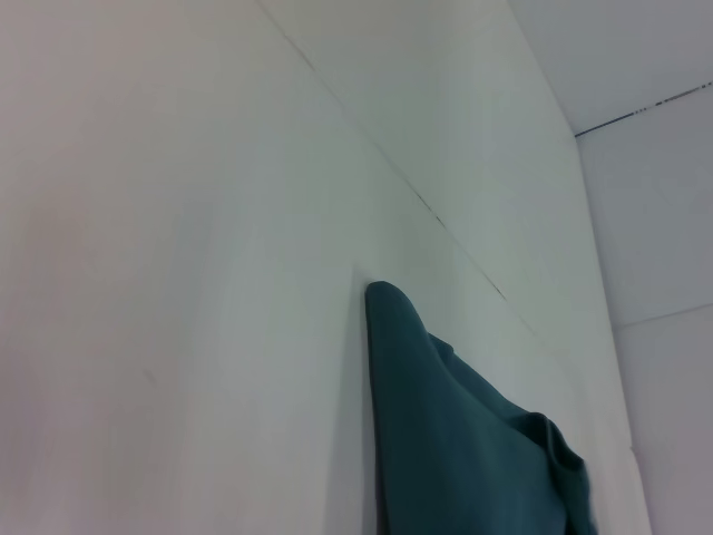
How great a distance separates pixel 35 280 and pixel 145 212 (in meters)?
0.055

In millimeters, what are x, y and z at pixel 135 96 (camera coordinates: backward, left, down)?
(-260, 81, -67)

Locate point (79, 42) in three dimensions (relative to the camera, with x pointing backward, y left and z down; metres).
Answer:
(-0.243, 0.095, -0.081)

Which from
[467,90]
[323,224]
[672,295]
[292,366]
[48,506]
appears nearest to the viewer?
[48,506]

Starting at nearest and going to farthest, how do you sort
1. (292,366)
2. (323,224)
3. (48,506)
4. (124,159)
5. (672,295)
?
(48,506)
(124,159)
(292,366)
(323,224)
(672,295)

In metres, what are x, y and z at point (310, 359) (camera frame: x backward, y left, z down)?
(-0.310, 0.018, 0.040)

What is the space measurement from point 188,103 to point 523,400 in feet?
1.257

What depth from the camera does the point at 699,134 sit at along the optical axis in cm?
102.4

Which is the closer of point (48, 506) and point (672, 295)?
point (48, 506)

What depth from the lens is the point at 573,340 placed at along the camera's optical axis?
30.11 inches

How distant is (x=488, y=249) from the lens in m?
0.593

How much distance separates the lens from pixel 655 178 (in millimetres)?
1036

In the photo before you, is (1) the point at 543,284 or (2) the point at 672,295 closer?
(1) the point at 543,284

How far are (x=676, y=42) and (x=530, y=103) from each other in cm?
27.1

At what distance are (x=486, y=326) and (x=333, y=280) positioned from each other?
222 millimetres

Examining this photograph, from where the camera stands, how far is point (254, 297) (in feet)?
0.942

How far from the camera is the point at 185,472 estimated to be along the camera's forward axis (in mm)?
229

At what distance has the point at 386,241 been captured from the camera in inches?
16.43

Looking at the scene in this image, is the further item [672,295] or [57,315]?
[672,295]

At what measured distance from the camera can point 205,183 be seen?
0.921 feet

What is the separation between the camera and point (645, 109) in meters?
1.101

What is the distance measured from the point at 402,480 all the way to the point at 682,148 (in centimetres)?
89.4

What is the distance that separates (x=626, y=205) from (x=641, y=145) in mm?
107
